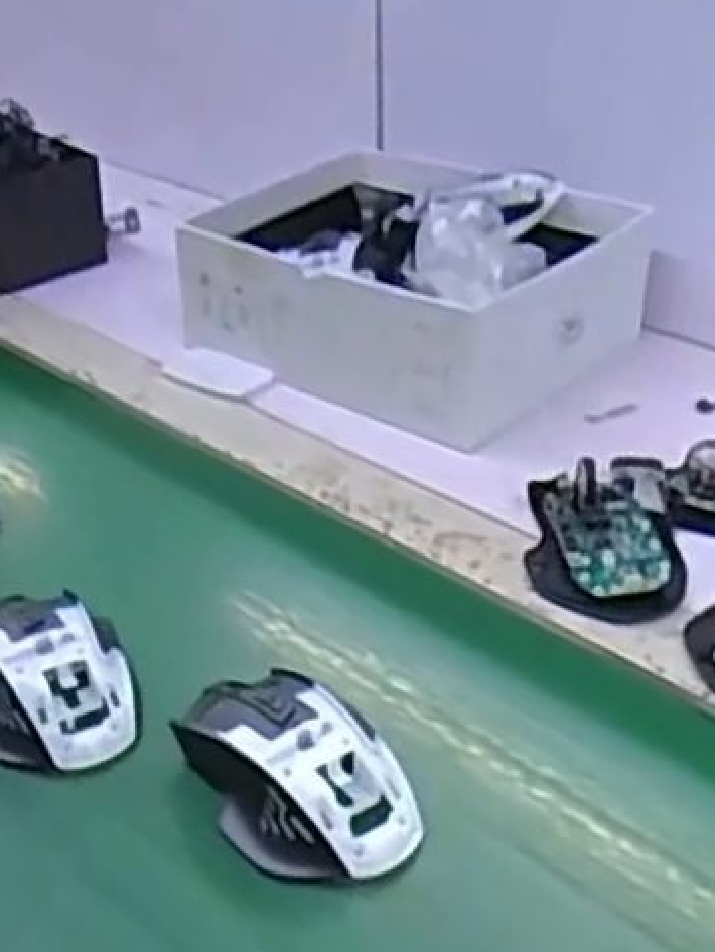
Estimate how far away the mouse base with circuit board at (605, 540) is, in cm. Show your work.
Edges: (593, 459), (593, 619)
True span ≈ 8.1 cm
Span in pixels = 619 - 459 = 160 px
Focal length ≈ 1310 px
Distance = focal length * true span / span in pixels = 1310 * 8.1 / 160 = 66.3 cm
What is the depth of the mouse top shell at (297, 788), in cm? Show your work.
Edges: (270, 670), (372, 881)
True span ≈ 9.5 cm
Span in pixels = sqrt((372 - 270)^2 + (881 - 670)^2) = 234 px
Distance = focal length * true span / span in pixels = 1310 * 9.5 / 234 = 53.2 cm
